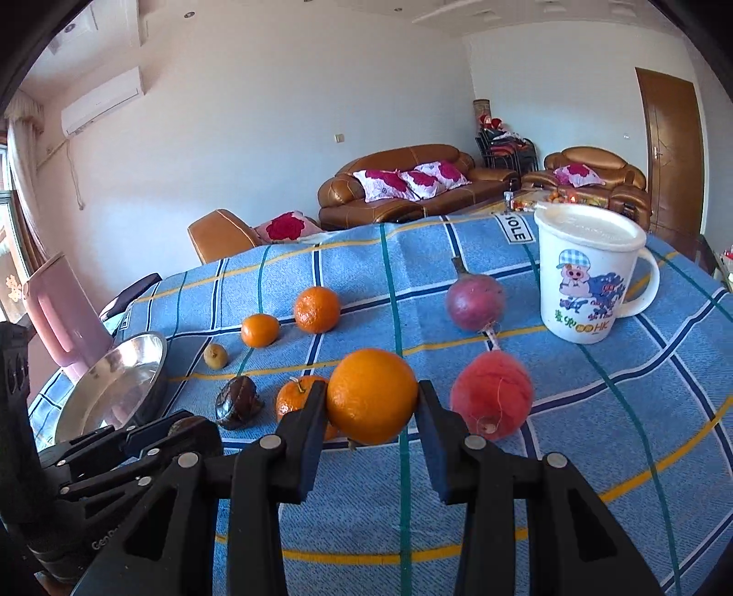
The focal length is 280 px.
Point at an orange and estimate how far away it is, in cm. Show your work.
Location: (372, 385)
Edge pixels: (350, 438), (392, 353)
Apparent size = √((392 - 350)² + (438 - 353)²) = 95 px
Actual size ≈ 3.8 cm
Distance = focal length · actual size / apparent size = 280 · 3.8 / 95 = 11.2 cm
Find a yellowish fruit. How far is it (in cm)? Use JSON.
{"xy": [215, 355], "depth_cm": 25.6}
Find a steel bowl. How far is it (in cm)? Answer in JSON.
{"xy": [133, 379], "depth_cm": 27.5}
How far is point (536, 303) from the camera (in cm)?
24.2
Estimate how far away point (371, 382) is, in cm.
10.4
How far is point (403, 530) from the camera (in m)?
0.113
